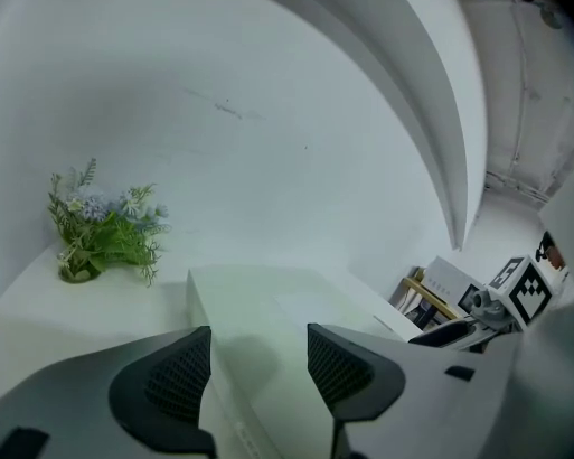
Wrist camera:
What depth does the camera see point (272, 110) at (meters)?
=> Approx. 0.287 m
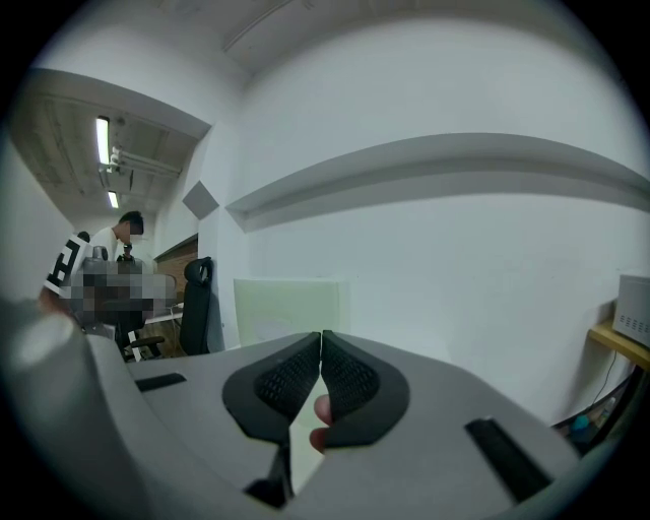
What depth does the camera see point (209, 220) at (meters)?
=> Approx. 0.897 m
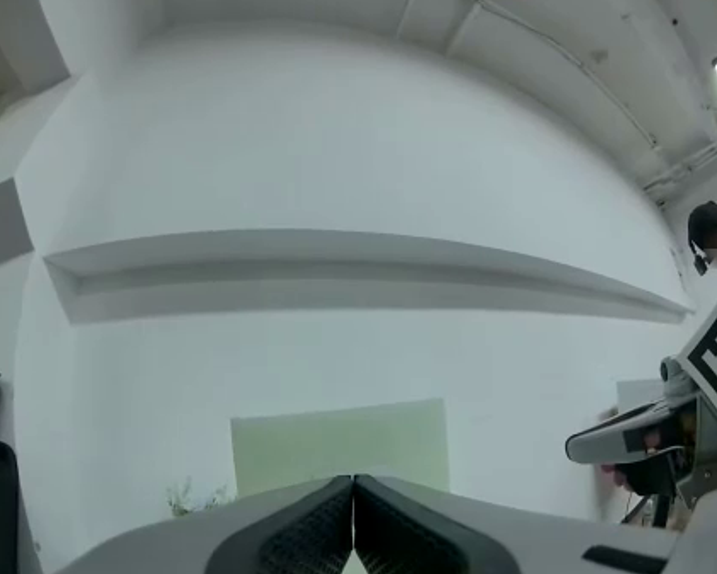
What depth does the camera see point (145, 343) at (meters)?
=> Approx. 0.560 m
